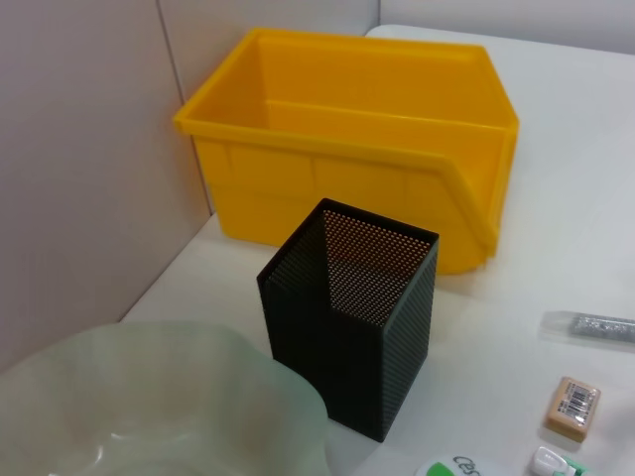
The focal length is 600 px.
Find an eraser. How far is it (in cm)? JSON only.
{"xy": [573, 407], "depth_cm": 35.1}
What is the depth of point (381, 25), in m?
0.774
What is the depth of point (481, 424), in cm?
36.0
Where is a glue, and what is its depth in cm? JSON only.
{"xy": [589, 328], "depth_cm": 39.3}
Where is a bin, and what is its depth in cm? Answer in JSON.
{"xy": [348, 178], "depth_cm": 39.3}
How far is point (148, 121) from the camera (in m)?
0.407
